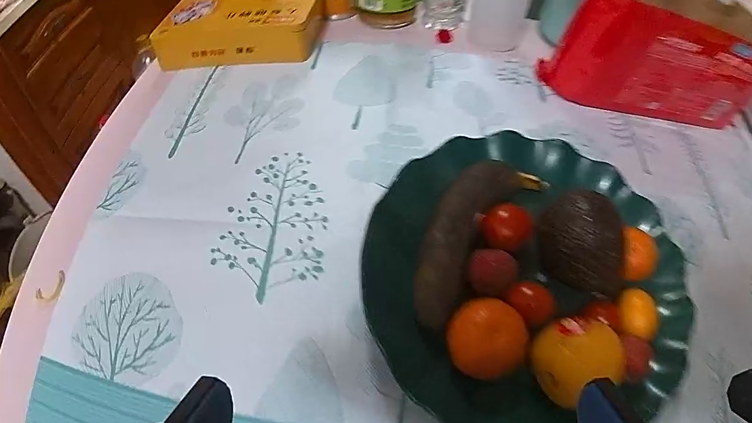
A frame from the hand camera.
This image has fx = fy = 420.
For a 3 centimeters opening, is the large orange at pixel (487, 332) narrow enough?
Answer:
no
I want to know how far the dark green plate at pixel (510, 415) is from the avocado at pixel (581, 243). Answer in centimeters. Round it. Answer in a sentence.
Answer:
Measured in 3D, the distance from the dark green plate at pixel (510, 415) to the avocado at pixel (581, 243) is 11 centimeters.
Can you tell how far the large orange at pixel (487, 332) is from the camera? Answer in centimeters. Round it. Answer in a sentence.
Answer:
From the lens, the large orange at pixel (487, 332) is about 22 centimeters away.
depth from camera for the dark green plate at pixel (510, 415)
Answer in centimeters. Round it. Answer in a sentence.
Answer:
The dark green plate at pixel (510, 415) lies at roughly 23 centimeters from the camera.
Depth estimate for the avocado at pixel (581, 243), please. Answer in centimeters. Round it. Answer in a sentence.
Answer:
Along the camera's viewing axis, the avocado at pixel (581, 243) is 24 centimeters out.
